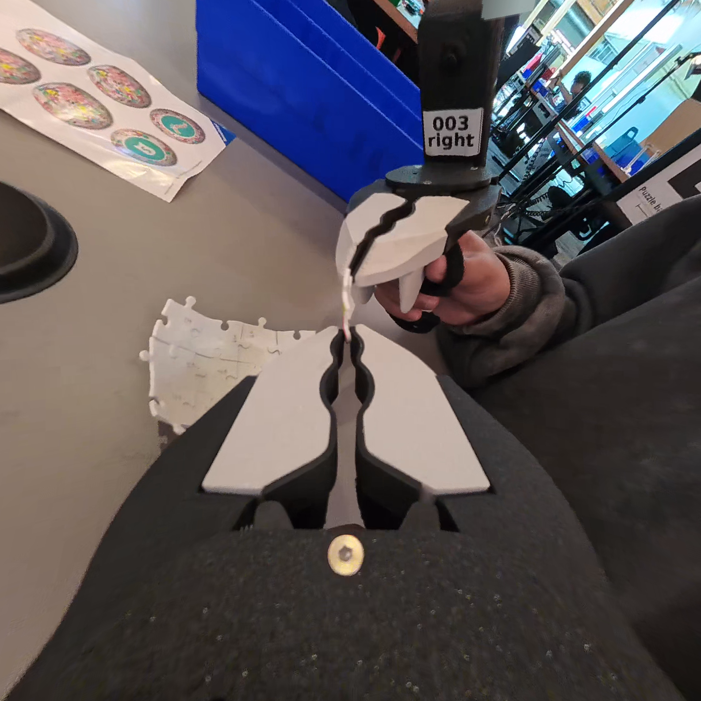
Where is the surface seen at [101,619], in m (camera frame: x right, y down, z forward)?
(-0.038, 0.041, 0.045)

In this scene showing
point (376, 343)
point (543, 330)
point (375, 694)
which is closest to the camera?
point (375, 694)

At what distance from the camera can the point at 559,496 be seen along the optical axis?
0.06 metres

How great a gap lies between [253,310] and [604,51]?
240.12 inches

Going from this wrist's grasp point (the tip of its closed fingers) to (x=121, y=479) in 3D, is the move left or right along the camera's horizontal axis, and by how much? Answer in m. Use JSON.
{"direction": "left", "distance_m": 0.113}

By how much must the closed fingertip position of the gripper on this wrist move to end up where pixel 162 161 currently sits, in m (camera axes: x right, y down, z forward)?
(-0.160, -0.152, 0.109)

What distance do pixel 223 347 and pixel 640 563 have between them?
269 millimetres

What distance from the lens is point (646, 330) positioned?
0.24 metres

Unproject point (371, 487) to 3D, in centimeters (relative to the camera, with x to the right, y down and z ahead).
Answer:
(0.5, 3.4, 7.2)

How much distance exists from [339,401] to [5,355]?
0.19 metres

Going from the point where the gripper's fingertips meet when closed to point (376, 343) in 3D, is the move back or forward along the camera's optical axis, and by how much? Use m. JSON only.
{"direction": "back", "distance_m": 0.032}

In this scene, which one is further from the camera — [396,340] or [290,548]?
[396,340]

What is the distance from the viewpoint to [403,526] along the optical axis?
0.184ft

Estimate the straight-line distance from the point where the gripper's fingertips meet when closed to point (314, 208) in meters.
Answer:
0.25

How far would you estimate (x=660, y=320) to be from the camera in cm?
23.4

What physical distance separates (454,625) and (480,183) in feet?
0.70

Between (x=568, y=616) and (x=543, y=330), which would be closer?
(x=568, y=616)

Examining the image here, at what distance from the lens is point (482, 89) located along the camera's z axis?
17.5 cm

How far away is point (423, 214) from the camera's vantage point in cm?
16.3

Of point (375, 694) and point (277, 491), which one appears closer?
point (375, 694)

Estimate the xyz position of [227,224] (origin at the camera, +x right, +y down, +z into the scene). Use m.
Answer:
(-0.109, -0.111, 0.259)

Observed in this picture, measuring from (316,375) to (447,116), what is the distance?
8.07 inches

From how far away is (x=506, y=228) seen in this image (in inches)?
110.53

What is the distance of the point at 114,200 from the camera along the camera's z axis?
0.21m

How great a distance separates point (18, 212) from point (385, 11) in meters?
1.65

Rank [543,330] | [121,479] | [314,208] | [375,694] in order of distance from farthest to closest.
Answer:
[314,208]
[543,330]
[121,479]
[375,694]

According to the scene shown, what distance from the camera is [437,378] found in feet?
0.31
